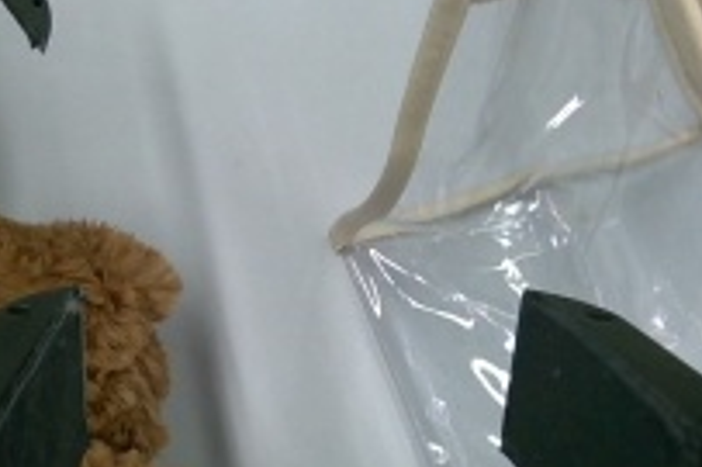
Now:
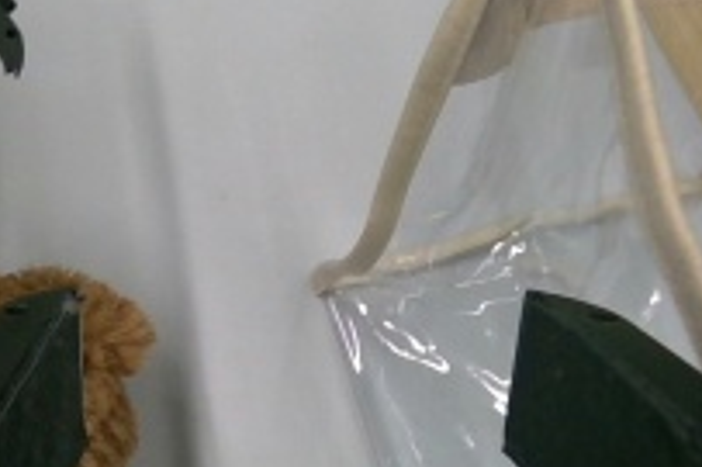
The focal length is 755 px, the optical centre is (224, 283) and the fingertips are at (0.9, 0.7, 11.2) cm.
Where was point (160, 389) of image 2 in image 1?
[189, 335]
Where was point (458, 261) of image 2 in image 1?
[473, 211]
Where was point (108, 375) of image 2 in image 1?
[140, 314]
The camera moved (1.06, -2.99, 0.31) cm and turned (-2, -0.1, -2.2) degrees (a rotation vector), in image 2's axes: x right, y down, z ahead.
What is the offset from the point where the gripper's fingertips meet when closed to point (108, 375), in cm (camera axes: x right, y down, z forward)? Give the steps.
In image 1: (140, 314)
Lens distortion: small
Corrected for the turn = (140, 314) rotated by (2, 0.1, 2.2) degrees = (141, 284)
Parallax in y = 284 − 375 = -91 px
Pixels from centre = 284 − 283 = 1 px
Depth = (focal length × move down − pixels from centre × move ahead) / parallax = (755 × (-2.99) − 1 × 0.31) / (-91) = (-2257.45 − 0.31) / (-91) = -2257.76 / (-91) = 24.8 cm
Right of the camera = (x − centre x) × depth / focal length = (108 − 224) × 24.8 / 755 = -3.8 cm
Down from the camera = (y − centre y) × depth / focal length = (375 − 283) × 24.8 / 755 = 3.0 cm
Offset = (right, down, depth) − fingertips = (-3.8, 3.0, 24.8) − (0.9, 0.7, 11.2) = (-4.7, 2.3, 13.6) cm
Would closing now pinch that exact spot? no
